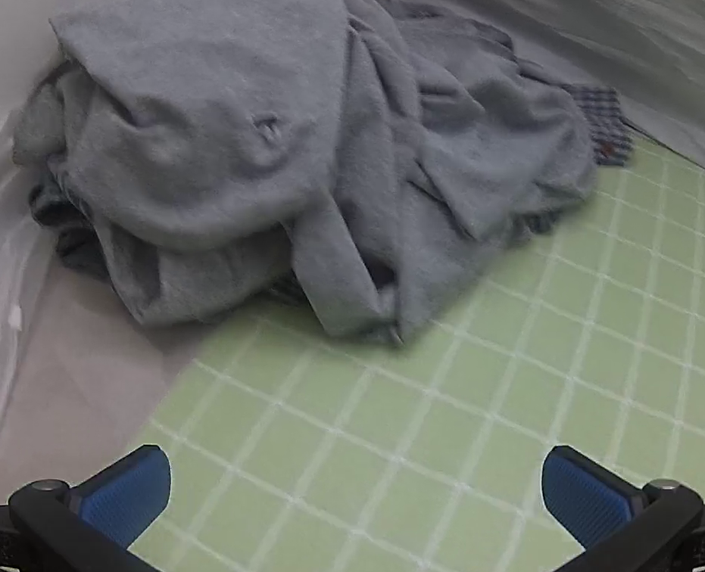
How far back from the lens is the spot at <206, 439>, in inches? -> Roughly 12.1 inches.
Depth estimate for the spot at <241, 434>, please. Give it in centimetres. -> Roughly 30.9 centimetres.
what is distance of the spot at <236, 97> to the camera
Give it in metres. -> Roughly 0.283 metres.
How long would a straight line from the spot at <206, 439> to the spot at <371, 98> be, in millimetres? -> Roughly 216 millimetres.
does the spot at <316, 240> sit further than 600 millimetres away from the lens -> No.
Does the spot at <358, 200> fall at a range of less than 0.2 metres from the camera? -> No.
